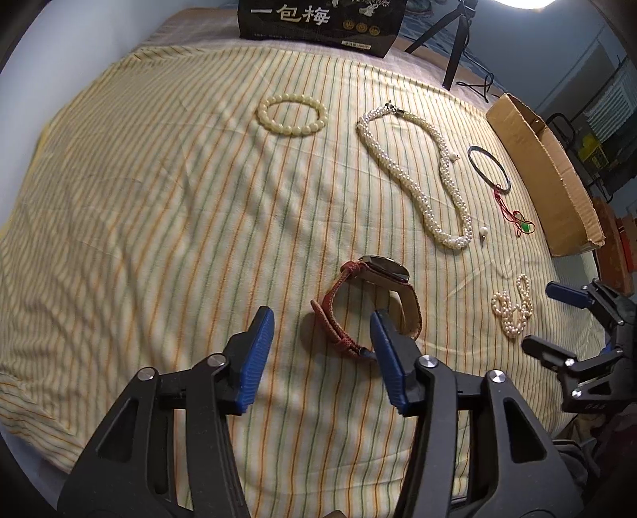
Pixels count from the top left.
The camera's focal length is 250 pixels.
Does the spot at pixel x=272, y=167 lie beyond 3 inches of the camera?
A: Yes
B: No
A
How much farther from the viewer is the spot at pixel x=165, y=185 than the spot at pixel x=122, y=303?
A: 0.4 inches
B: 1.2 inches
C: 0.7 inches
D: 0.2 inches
B
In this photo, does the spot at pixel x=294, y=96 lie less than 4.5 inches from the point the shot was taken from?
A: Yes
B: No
B
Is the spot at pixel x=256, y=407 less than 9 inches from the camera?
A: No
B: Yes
B
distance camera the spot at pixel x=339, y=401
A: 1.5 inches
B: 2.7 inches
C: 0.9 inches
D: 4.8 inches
D
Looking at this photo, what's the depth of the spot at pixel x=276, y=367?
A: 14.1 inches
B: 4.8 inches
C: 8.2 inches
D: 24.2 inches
B
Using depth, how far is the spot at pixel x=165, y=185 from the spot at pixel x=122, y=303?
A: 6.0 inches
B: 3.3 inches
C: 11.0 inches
B
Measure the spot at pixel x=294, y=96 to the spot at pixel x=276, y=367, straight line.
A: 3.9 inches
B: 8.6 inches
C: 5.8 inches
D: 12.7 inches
B
